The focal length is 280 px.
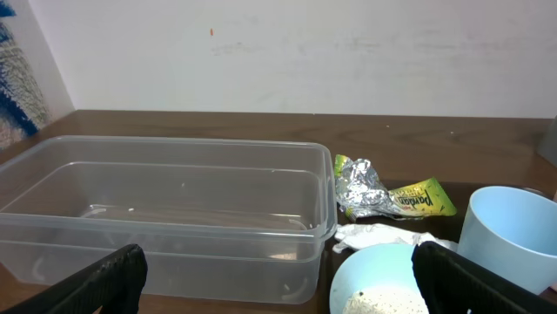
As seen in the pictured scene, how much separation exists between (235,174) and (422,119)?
441 millimetres

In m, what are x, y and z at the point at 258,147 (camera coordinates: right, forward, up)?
(-0.023, 0.303, 0.010)

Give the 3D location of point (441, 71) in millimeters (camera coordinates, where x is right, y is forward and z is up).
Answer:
(312, 544, 166)

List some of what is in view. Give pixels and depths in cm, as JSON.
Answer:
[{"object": "snack wrapper", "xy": [386, 192], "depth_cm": 34.7}]

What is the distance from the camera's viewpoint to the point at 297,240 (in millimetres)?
194

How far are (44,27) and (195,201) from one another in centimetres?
55.8

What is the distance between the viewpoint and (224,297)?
0.817ft

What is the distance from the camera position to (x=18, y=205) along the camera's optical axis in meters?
0.279

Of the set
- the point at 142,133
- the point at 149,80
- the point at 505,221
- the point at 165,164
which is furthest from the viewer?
the point at 149,80

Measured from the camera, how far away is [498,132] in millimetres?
526

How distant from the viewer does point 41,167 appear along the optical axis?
0.307m

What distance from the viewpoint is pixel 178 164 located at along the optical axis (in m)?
0.327

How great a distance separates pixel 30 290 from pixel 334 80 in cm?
54.3

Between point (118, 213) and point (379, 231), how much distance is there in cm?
31.4

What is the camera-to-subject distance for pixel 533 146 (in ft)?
1.563

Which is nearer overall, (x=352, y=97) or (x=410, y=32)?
(x=410, y=32)

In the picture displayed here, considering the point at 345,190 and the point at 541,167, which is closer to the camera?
the point at 345,190

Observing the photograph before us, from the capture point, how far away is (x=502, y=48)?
0.513m
